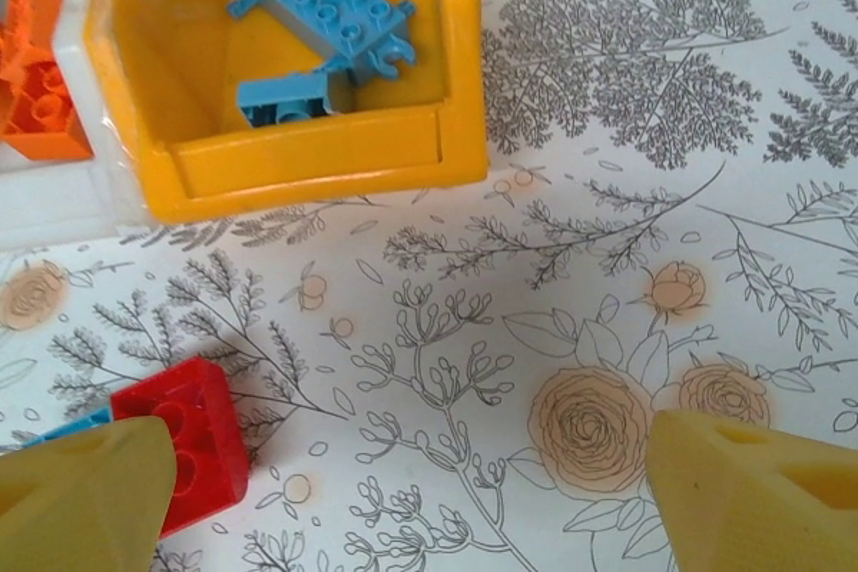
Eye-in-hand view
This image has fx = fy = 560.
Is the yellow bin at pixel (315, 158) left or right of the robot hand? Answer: left
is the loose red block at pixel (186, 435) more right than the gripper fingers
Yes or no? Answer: no
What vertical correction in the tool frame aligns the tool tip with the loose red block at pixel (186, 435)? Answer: 6.0 centimeters down
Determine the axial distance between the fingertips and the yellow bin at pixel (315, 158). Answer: 11.2 centimeters
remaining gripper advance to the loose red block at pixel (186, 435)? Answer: 6.0 centimeters
